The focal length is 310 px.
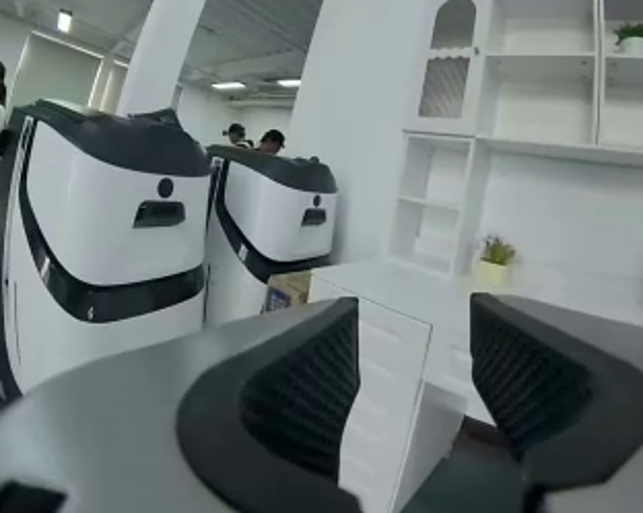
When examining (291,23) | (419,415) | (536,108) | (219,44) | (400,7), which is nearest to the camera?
(419,415)

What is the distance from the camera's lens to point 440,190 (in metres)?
1.243

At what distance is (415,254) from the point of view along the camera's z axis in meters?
1.292

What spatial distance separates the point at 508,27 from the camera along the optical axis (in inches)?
35.46

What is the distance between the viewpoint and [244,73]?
187.56 inches

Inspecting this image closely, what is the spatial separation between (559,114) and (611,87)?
227 millimetres

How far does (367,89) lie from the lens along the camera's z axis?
4.823 ft

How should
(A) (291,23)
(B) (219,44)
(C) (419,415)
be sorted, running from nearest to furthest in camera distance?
(C) (419,415) → (A) (291,23) → (B) (219,44)

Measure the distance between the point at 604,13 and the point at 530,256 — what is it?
0.974 metres

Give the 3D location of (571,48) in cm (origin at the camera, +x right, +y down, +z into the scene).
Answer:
(94.2, -75.9, 74.5)

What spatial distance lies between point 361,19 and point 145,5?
3061mm

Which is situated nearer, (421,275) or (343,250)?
(421,275)

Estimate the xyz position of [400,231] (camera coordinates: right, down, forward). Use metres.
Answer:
(0.306, -0.089, 1.214)

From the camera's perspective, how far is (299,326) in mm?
92

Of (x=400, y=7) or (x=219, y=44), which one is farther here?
(x=219, y=44)

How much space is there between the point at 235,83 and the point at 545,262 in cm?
585.5

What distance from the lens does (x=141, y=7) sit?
2876 mm

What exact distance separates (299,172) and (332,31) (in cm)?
113.4

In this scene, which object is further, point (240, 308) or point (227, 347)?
point (240, 308)

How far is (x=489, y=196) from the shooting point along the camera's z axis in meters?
1.087

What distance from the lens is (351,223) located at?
63.46 inches

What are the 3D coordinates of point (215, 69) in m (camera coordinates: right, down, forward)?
(-2.066, -3.114, 4.953)

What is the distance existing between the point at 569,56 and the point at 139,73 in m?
1.789
